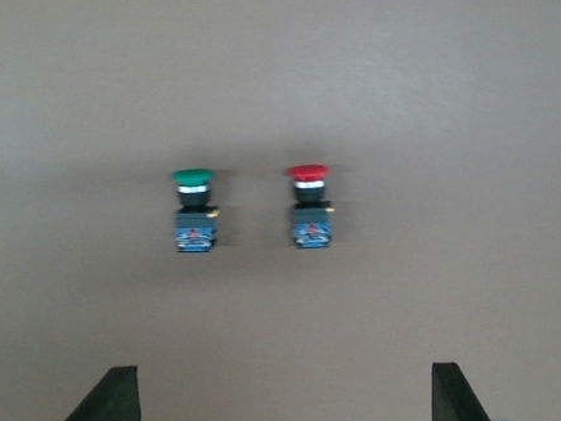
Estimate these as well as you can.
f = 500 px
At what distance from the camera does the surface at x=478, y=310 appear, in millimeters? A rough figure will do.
515 millimetres.
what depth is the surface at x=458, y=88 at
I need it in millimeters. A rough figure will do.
475 millimetres.
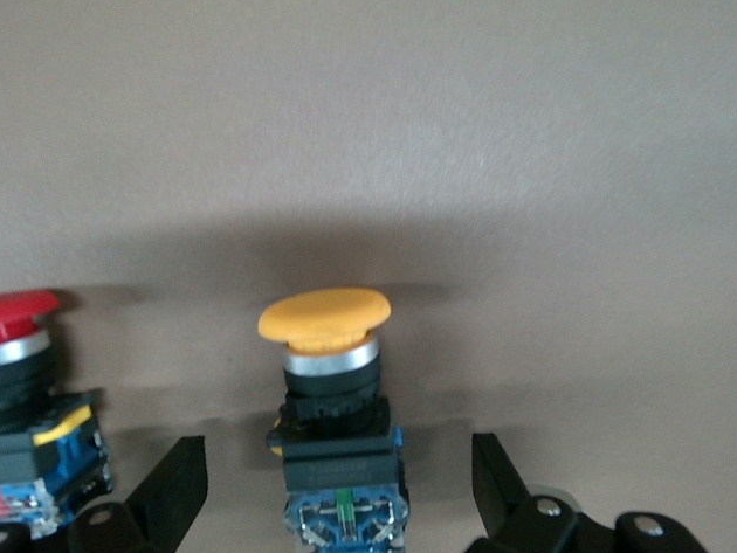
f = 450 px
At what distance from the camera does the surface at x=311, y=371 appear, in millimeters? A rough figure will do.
128 millimetres.
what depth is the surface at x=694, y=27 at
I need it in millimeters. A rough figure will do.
141 millimetres.
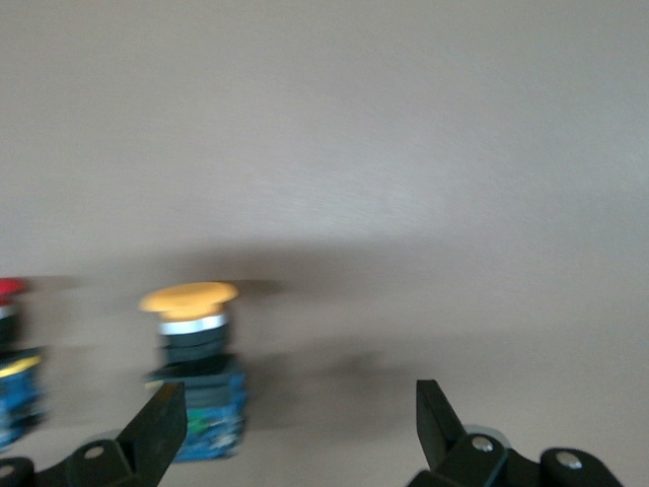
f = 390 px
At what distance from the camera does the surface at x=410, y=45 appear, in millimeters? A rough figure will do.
204 millimetres.
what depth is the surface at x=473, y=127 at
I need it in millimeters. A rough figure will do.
206 millimetres.
